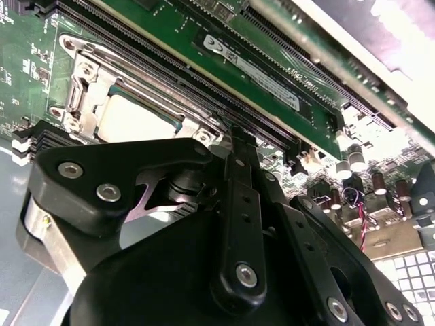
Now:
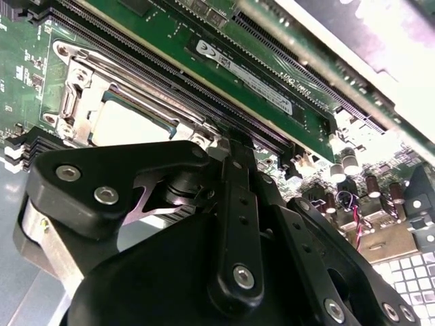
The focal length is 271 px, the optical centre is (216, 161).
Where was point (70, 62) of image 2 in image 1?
[76, 55]
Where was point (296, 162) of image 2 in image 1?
[301, 158]
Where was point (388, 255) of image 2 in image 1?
[393, 252]
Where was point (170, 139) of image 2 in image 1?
[175, 135]
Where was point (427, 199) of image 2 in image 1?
[434, 197]
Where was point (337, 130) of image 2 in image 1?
[344, 126]
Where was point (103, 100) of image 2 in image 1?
[109, 95]
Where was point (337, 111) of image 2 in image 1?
[344, 107]
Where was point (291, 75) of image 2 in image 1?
[299, 70]
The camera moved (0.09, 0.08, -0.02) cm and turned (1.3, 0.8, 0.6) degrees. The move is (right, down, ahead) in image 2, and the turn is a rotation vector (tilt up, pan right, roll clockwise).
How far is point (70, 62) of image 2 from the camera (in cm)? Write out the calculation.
Match in image 1: (76, 55)
Lens distortion: small
Corrected for the turn = (76, 55) rotated by (-1.3, -0.8, -0.6) degrees = (71, 63)
Disparity in x = 71 − 70 = 1 px, too small to triangulate
Depth ≈ 13.0 cm
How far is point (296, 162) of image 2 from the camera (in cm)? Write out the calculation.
Match in image 1: (301, 158)
Lens distortion: small
Corrected for the turn = (301, 158) rotated by (-1.3, -0.8, -0.6) degrees = (297, 163)
Disparity in x = 297 − 296 = 1 px, too small to triangulate
Depth ≈ 14.5 cm
